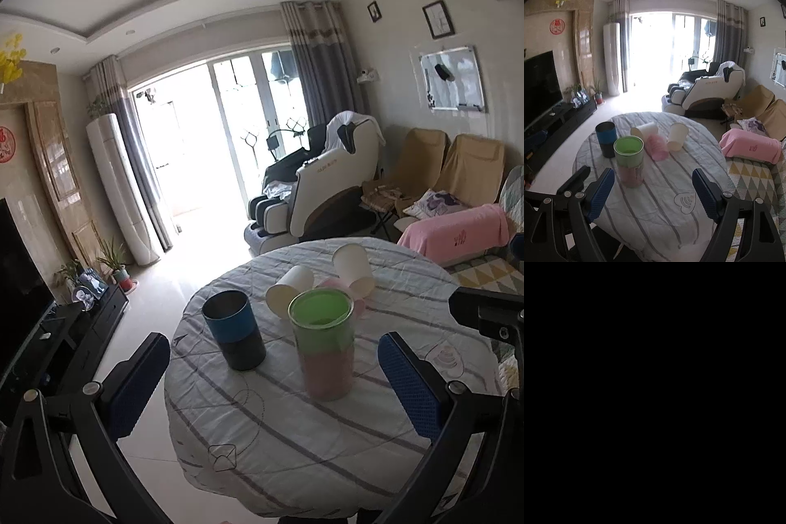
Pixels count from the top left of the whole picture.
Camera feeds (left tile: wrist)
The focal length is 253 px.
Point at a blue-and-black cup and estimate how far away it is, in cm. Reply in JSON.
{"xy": [233, 328], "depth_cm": 30.7}
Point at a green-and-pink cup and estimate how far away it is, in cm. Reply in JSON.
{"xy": [324, 345], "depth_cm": 23.3}
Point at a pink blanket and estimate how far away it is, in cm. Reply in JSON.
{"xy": [458, 234], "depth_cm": 82.6}
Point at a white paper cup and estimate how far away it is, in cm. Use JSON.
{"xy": [291, 288], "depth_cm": 39.4}
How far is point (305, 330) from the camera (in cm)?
23.1
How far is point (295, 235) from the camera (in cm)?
191.8
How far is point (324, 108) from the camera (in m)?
2.246
